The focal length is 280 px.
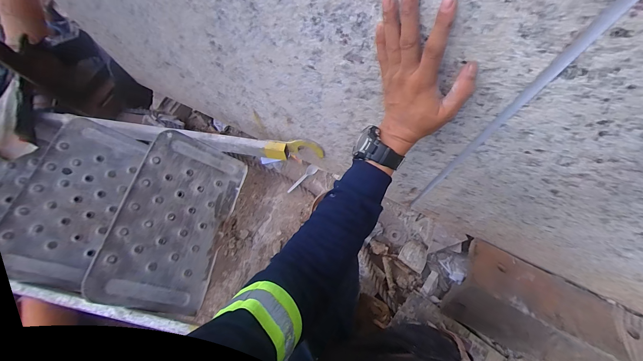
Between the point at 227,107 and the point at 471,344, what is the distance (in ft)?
2.961

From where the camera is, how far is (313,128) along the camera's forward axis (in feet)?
2.108

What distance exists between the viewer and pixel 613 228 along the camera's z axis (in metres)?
0.451

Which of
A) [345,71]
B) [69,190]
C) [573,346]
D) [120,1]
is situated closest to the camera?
[345,71]

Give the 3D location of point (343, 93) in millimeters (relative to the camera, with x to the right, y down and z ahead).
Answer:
(36, -146, 472)

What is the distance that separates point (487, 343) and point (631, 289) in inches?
12.99

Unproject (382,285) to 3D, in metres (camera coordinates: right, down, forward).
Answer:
(0.174, 0.302, 0.805)

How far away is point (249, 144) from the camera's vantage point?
0.738 metres

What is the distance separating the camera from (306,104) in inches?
22.18

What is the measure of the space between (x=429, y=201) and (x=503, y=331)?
0.363 metres

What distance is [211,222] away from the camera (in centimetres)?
74.7

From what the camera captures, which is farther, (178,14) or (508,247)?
(508,247)

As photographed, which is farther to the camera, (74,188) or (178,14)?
(74,188)

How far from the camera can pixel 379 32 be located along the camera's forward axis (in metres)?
0.319

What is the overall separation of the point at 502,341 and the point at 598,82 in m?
0.698

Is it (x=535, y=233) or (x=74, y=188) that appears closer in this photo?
(x=535, y=233)

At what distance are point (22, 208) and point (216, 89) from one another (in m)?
0.513

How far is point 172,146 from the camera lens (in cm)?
71.2

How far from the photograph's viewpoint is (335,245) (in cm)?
37.6

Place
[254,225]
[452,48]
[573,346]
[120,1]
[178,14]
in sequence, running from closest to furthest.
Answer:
[452,48]
[178,14]
[120,1]
[573,346]
[254,225]

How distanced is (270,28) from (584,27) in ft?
1.174

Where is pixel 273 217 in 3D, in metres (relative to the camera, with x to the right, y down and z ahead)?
(-0.154, 0.119, 0.912)

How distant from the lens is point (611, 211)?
1.365 ft
